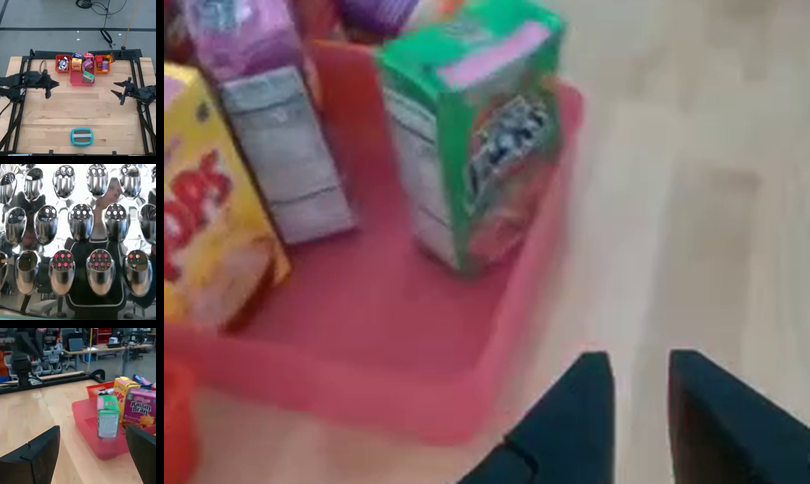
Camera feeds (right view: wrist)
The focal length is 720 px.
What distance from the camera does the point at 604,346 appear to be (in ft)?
1.110

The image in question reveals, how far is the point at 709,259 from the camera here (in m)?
0.368

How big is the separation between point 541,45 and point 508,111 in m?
0.031

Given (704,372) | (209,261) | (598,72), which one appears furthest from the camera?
(598,72)

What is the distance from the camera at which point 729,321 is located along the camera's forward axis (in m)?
0.342

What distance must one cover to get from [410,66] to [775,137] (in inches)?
9.80

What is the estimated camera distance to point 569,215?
0.396 metres

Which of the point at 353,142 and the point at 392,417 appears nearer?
the point at 392,417

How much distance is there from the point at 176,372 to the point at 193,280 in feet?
0.165

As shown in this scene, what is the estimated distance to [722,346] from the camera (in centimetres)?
33.3

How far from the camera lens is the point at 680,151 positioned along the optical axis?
424 mm

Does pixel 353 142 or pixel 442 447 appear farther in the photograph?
pixel 353 142

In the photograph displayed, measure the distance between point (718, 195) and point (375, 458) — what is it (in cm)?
23.2

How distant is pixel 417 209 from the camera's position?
35.2 cm

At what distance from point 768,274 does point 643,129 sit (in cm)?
12.9

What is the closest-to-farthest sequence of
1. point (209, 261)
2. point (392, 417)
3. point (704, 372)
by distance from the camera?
point (704, 372) → point (392, 417) → point (209, 261)

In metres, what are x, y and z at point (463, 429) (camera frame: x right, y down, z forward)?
(-0.009, 0.077, 0.296)

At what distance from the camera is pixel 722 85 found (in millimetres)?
464

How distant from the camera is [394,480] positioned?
0.304 meters

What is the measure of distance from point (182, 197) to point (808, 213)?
0.313 metres

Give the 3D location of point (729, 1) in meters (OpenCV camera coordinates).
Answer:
(0.185, -0.184, 0.530)

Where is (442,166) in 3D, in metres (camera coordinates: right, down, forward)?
(-0.018, -0.032, 0.306)

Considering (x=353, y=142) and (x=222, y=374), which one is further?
(x=353, y=142)
